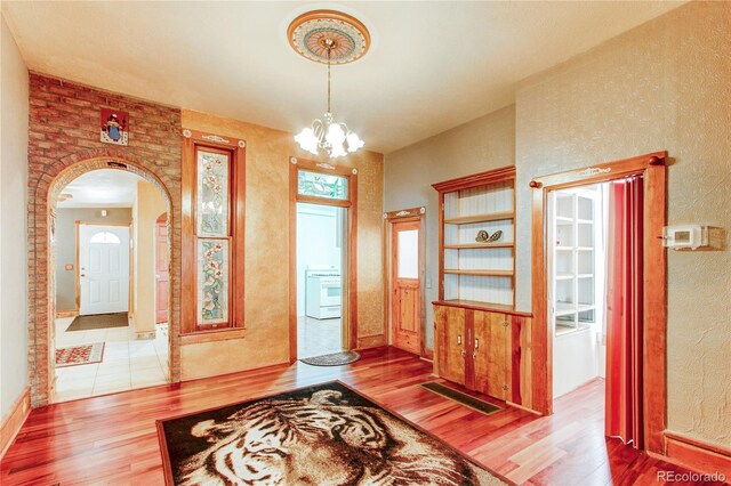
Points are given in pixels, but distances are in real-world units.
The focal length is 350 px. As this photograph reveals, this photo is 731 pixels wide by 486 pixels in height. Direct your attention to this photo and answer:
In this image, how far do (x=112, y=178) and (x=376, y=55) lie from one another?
5981mm

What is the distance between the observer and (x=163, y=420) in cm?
321

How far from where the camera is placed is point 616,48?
2906 mm

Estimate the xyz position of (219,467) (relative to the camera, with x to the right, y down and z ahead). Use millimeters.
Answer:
(-1020, 1573, 2461)

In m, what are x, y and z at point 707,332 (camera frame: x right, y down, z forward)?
(2.34, 0.61, 2.40)

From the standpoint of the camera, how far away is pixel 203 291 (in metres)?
4.48

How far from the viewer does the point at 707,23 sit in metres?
2.42

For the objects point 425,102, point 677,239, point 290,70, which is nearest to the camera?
point 677,239

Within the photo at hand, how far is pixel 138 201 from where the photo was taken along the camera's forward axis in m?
6.79

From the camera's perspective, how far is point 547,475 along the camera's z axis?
7.86 ft

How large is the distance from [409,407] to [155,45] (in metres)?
4.03

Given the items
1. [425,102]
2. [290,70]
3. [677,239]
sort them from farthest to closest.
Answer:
[425,102]
[290,70]
[677,239]

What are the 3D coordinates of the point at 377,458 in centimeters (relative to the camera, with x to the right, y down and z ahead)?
(9, 158, 258)

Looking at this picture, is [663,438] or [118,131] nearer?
[663,438]

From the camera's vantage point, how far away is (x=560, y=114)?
329 centimetres

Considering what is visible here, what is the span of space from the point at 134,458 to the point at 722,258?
4.40 meters

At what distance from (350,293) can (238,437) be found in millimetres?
3017

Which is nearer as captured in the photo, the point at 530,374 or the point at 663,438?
the point at 663,438

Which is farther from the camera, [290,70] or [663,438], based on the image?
[290,70]

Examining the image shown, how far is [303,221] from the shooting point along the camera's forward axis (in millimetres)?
9023

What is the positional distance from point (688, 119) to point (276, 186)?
4342 mm

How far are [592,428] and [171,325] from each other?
450cm

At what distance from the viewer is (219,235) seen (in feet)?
15.1
